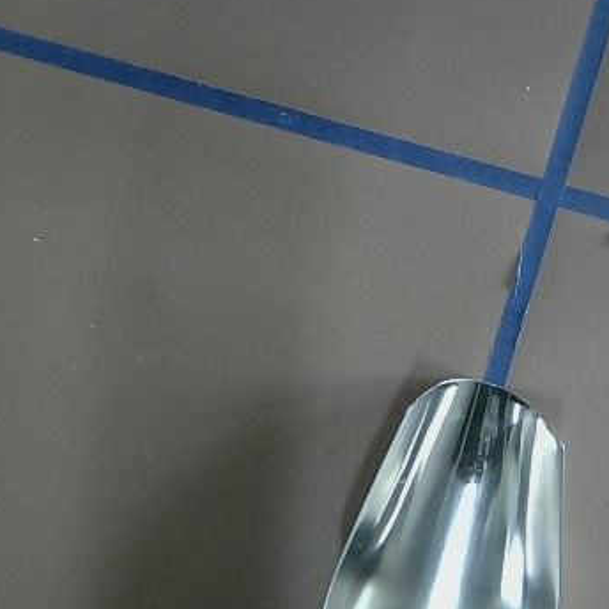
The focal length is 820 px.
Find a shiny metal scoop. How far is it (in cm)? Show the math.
Position in the image: (445, 592)
Edge pixels: (355, 529), (560, 534)
Size in the image = √((560 − 355)² + (534 − 529)²) = 205 px
Physical size ≈ 9.1 cm
Depth = focal length × physical size ÷ size in the image = 820 × 9.1 ÷ 205 = 36.4 cm
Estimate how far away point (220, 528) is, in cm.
37.1
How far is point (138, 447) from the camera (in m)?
0.369
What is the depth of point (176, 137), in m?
0.360
